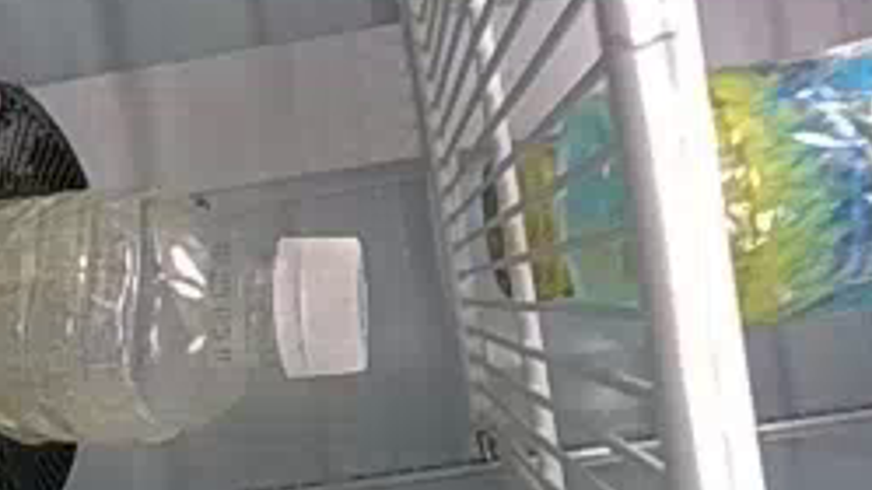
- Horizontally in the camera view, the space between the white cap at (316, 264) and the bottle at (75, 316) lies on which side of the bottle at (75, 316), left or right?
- Right.
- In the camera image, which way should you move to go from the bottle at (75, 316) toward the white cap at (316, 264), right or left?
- Right.
